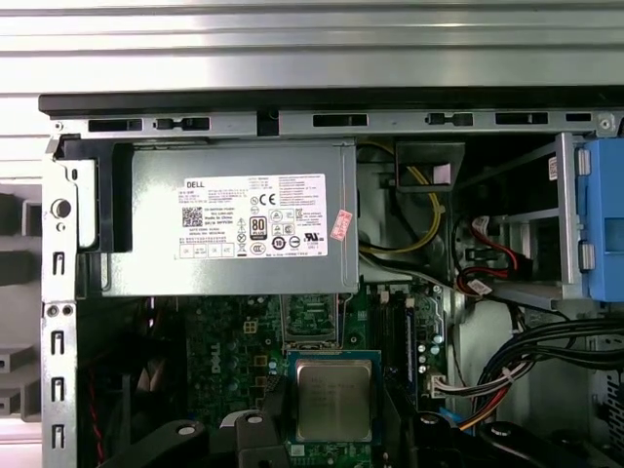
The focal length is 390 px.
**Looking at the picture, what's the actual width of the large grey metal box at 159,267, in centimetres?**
~8 cm

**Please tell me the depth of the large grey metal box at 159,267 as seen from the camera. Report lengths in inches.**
~8 in

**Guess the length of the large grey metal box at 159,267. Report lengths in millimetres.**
~116 mm

